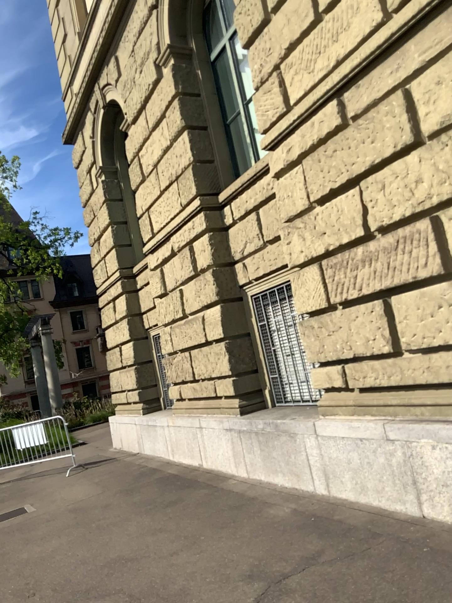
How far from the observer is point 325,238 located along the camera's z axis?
4.68m

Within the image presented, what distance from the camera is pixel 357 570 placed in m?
3.17

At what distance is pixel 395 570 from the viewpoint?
3.10 metres

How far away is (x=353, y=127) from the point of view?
426 centimetres

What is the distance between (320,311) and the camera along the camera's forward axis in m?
4.82

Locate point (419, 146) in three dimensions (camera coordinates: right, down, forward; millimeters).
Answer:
(1437, -1101, 3689)

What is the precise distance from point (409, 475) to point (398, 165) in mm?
2387

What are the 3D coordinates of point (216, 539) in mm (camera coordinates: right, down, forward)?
(-71, 2107, 4301)

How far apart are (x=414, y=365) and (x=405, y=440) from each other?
59 cm

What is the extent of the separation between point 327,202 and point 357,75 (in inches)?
43.2

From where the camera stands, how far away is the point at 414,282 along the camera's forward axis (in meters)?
3.81

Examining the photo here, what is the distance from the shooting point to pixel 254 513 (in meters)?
4.66

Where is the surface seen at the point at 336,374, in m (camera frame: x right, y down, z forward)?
(1.05, 0.75, 4.70)

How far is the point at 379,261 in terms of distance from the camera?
13.4ft

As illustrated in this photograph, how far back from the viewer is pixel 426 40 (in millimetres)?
3568
